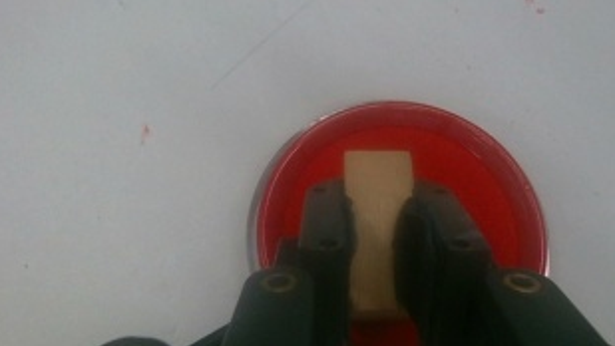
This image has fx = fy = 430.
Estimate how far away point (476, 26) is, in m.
0.156
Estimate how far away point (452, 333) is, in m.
0.077
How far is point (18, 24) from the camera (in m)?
0.148
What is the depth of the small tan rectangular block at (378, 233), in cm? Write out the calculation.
Actual span ≈ 3.7 cm
Edge pixels: (378, 152), (378, 319)
Apparent span = 319 - 152 = 167 px
Distance from the camera = focal length · actual span / apparent span = 430 · 3.7 / 167 = 9.5 cm
